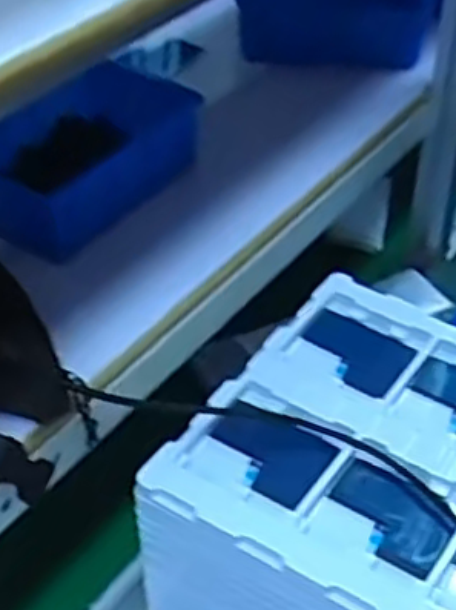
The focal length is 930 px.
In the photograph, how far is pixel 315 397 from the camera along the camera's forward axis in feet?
2.26

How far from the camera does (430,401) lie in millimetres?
688

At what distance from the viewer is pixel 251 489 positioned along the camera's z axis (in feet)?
2.07

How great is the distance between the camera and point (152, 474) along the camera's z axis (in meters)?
0.64

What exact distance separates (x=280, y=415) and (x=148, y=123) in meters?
0.28

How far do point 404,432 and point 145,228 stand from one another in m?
0.31

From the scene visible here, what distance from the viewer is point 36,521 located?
718 mm

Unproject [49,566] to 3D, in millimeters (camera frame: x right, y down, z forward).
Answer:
(-140, 205, 726)

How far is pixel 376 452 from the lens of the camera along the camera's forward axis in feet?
2.14

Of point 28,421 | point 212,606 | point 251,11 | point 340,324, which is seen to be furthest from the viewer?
point 251,11

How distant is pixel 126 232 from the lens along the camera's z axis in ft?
2.73

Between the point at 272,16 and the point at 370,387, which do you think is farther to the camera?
the point at 272,16

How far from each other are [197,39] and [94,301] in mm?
347

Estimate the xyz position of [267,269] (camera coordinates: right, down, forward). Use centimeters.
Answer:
(3.5, -2.9, 80.3)

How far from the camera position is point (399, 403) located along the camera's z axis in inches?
27.09

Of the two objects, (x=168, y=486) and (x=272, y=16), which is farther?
(x=272, y=16)

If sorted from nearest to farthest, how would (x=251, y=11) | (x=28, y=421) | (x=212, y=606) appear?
1. (x=28, y=421)
2. (x=212, y=606)
3. (x=251, y=11)

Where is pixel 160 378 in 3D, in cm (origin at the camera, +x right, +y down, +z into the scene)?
(-5.5, 6.1, 76.3)

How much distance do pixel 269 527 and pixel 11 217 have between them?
12.87 inches

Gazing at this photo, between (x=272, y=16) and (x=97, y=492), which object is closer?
(x=97, y=492)

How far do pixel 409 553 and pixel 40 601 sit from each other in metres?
0.30

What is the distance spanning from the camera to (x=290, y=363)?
0.72m

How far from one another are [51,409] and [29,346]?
42 mm
